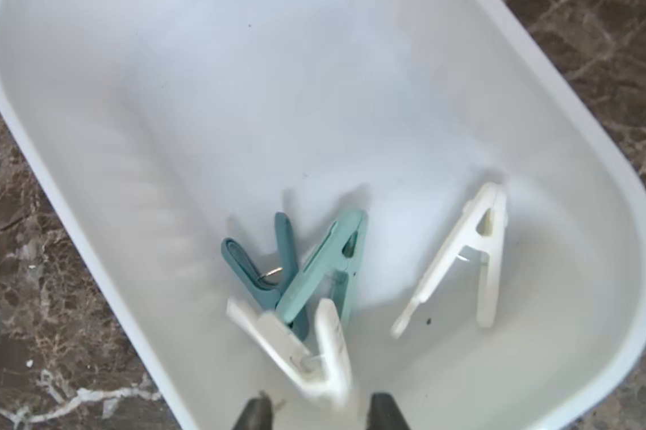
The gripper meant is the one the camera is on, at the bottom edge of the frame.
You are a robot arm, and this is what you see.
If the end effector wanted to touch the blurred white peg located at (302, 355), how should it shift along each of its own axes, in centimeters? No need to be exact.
1 cm left, 5 cm down, 6 cm forward
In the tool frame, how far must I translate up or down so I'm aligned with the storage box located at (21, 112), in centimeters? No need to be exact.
5 cm up
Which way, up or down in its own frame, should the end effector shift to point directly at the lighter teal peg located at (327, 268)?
down
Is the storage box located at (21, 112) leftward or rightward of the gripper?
left
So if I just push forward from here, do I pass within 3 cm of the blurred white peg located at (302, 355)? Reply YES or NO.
NO
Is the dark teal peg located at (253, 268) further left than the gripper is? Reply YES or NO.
YES
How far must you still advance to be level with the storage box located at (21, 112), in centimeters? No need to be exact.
9 cm
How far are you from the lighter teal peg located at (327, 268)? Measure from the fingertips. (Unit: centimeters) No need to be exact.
9 cm
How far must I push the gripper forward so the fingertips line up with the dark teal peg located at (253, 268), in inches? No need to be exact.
4 in
